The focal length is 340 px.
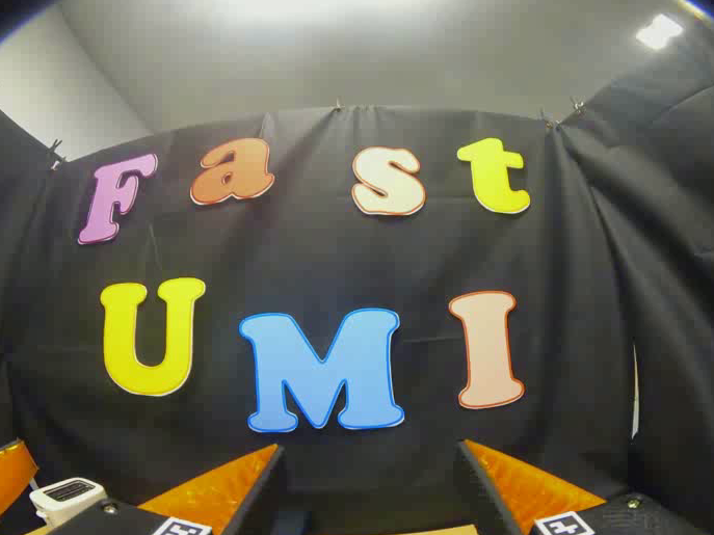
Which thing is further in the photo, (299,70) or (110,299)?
(299,70)

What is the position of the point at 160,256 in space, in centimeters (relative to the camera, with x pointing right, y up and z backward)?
(-49.9, 4.9, -74.4)

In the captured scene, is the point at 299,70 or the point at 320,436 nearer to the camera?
the point at 320,436

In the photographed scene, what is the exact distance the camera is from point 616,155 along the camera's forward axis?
0.66m

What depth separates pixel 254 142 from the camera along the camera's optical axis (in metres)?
0.88

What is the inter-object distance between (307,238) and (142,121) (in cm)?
224.8

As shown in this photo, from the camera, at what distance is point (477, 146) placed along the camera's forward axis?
2.954 ft

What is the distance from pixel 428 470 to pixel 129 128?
111.76 inches

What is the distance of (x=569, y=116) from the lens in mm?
872

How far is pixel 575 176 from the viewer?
32.20 inches

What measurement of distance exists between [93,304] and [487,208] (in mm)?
1086

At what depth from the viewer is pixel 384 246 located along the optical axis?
2.562 feet

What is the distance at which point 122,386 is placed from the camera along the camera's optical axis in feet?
2.01

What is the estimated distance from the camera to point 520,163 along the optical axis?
0.88 metres

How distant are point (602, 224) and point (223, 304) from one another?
1.00 meters

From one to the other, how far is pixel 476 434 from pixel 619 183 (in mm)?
812

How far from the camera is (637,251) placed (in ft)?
1.96

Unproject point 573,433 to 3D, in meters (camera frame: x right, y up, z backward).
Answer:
(0.535, -0.440, -0.588)

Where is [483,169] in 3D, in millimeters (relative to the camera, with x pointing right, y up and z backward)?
(355, 326, -867)

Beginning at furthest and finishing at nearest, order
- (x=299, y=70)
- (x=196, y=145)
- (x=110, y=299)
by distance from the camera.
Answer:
(x=299, y=70) → (x=196, y=145) → (x=110, y=299)

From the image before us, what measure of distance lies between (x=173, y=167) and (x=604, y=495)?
1.58 m

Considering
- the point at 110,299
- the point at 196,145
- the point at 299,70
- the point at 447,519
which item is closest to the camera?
the point at 447,519
